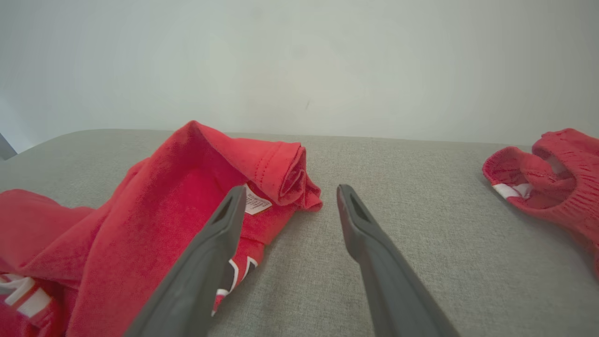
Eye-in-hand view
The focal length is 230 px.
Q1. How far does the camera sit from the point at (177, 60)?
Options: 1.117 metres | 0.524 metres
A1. 0.524 metres

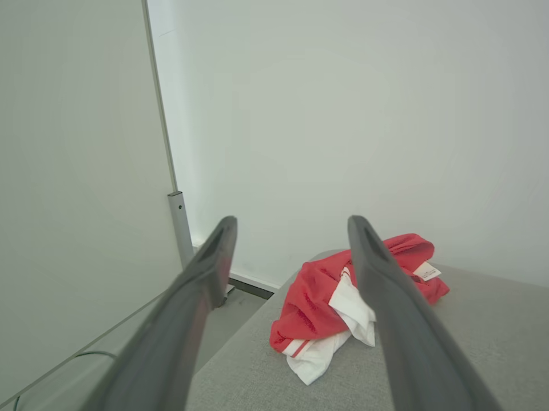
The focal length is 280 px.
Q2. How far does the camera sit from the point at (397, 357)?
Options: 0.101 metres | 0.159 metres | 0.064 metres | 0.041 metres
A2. 0.064 metres

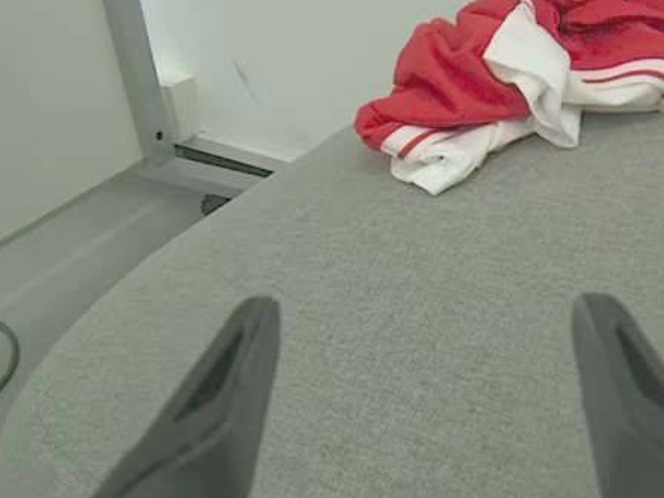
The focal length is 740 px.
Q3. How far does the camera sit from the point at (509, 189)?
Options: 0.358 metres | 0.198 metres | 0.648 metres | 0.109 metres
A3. 0.358 metres

